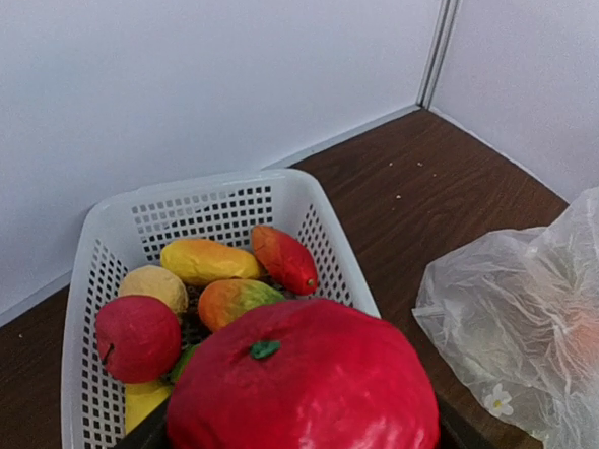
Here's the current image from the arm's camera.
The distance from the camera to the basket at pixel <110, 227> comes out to 34 centimetres.
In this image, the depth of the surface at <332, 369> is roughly 6 centimetres.
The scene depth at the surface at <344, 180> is 55 centimetres.
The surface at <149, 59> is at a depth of 33 centimetres.
